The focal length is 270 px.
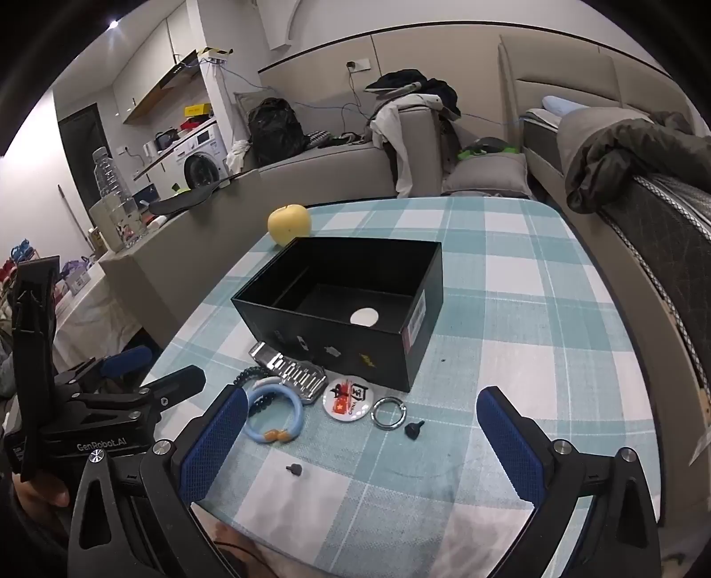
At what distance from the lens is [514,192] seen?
1.133 meters

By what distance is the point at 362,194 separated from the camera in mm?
1392

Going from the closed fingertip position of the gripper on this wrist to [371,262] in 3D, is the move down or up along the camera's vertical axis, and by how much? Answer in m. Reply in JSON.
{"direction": "up", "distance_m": 0.085}

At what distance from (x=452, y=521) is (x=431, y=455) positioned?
0.054m

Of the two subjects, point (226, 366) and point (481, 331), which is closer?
point (481, 331)

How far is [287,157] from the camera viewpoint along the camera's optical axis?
4.793 ft

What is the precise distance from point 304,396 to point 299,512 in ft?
0.321

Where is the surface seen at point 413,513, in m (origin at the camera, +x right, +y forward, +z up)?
(0.033, 0.142, -0.136)

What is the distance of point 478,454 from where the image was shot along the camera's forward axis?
0.163 m

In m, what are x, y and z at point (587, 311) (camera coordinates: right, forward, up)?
(0.244, 0.225, -0.003)

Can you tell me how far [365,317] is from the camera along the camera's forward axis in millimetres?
287

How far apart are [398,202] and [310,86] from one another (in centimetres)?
184.3

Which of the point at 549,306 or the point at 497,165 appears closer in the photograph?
the point at 549,306

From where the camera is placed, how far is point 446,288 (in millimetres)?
300

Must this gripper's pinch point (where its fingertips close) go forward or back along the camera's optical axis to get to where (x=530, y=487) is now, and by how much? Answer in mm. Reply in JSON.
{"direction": "back", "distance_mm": 71}

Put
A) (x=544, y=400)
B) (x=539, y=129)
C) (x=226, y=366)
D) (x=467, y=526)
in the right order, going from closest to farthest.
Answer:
(x=467, y=526), (x=544, y=400), (x=226, y=366), (x=539, y=129)

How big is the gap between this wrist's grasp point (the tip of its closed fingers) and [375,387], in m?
0.102

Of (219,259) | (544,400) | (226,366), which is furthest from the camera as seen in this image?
(219,259)

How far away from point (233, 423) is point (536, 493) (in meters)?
0.107

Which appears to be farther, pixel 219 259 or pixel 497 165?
pixel 497 165

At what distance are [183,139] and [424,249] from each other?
2.481 meters

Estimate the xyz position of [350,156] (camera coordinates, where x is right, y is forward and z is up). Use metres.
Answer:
(-0.068, 1.242, 0.770)

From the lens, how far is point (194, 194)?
0.453m

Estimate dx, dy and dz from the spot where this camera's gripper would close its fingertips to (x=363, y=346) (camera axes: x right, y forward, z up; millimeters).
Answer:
(-1, 66, 9)

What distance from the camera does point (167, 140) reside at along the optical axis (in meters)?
1.743

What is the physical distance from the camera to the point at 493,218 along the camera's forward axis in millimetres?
405

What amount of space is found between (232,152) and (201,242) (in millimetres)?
1409
